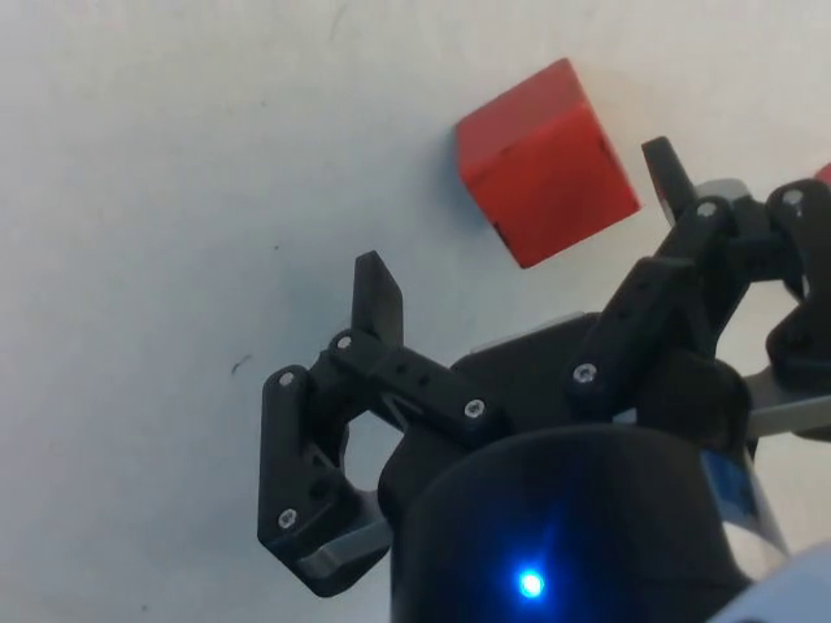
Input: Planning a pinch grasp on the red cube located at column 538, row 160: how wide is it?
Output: 4.8 cm
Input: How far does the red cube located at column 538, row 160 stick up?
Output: 5.0 cm
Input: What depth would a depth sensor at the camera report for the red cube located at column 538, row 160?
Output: 27.4 cm
